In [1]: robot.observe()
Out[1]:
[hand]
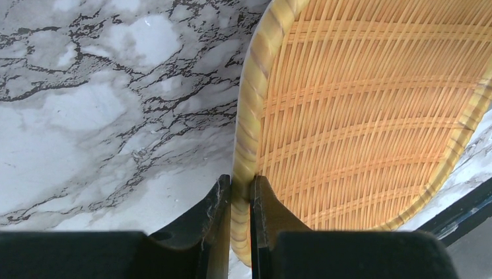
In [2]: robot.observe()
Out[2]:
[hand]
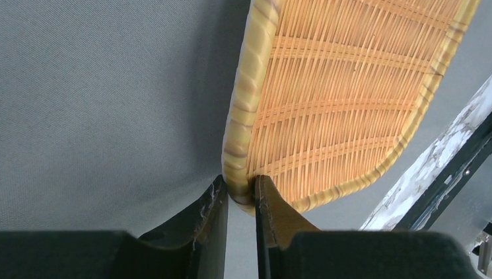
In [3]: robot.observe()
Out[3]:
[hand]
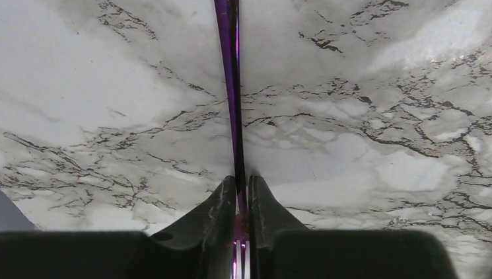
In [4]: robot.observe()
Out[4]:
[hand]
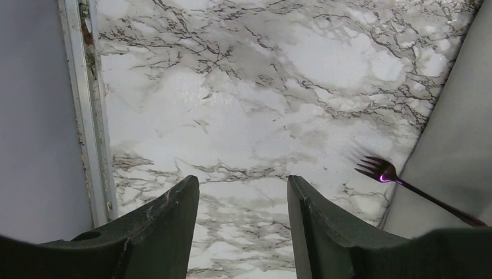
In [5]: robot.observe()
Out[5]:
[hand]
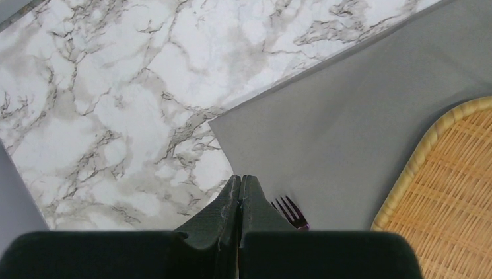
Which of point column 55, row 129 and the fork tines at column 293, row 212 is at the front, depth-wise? the fork tines at column 293, row 212
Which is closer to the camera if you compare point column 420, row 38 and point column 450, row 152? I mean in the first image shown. point column 420, row 38
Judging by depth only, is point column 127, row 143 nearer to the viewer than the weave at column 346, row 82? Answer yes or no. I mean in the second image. yes
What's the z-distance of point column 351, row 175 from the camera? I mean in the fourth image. 12.1 inches
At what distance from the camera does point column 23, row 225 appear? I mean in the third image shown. 9.3 inches
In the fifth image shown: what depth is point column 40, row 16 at 13.4 inches
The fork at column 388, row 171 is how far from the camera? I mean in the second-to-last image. 11.9 inches
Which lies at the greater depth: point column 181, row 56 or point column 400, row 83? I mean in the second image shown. point column 400, row 83
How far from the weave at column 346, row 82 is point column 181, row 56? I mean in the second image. 4.1 inches
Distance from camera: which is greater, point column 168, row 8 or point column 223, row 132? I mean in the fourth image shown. point column 223, row 132
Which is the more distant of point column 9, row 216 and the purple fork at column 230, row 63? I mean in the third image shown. point column 9, row 216
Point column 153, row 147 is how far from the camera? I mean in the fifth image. 13.2 inches
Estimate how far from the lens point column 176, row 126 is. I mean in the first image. 6.2 inches
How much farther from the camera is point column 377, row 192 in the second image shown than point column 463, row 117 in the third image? 6.2 inches
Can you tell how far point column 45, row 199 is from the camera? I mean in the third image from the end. 7.5 inches
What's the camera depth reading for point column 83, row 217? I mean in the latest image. 15.0 inches
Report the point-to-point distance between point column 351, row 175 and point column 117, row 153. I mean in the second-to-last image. 9.7 inches
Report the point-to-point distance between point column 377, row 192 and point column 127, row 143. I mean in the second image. 9.1 inches
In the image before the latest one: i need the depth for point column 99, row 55 9.6 inches
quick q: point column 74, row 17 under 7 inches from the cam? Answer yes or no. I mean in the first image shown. yes
